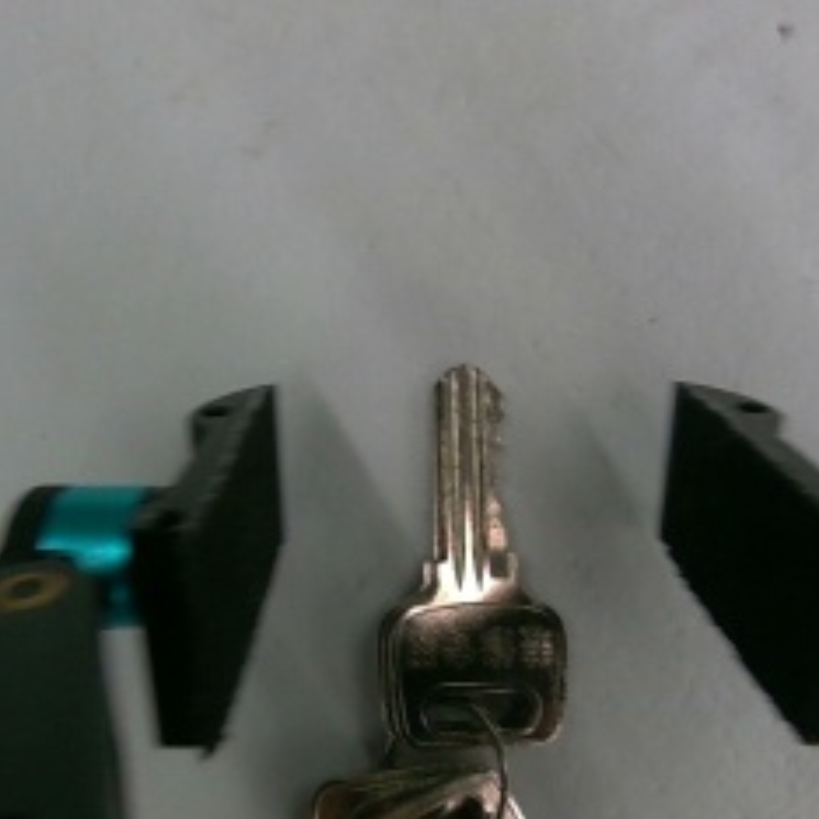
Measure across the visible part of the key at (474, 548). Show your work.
True span ≈ 5.3 cm
Endpoints: (474, 369), (474, 743)
Apparent span = 743 - 369 = 374 px
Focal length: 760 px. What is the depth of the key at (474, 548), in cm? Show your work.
Distance from the camera = focal length * true span / apparent span = 760 * 5.3 / 374 = 10.8 cm
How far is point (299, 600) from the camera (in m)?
0.112
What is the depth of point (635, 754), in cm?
10.9
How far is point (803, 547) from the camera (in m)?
0.068
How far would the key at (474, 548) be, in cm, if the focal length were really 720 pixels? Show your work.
Distance from the camera = focal length * true span / apparent span = 720 * 5.3 / 374 = 10.2 cm
